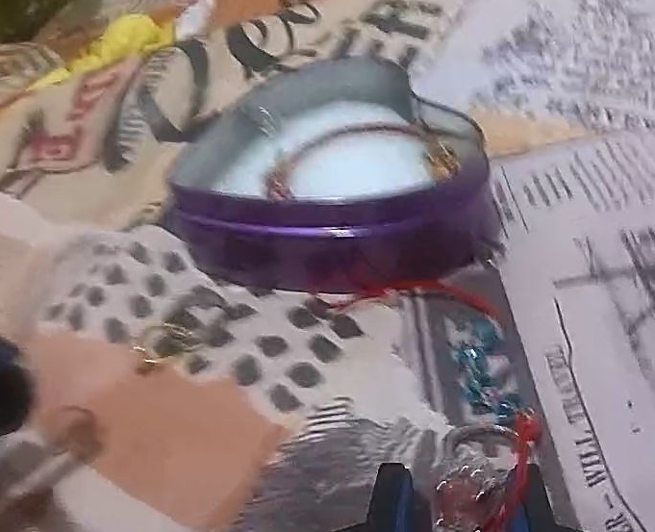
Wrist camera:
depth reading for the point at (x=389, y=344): 16.1 cm
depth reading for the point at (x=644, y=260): 16.2 cm
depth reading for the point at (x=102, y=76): 36.9 cm
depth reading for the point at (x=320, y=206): 16.4 cm
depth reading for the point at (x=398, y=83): 21.9 cm
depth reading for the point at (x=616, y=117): 21.6 cm
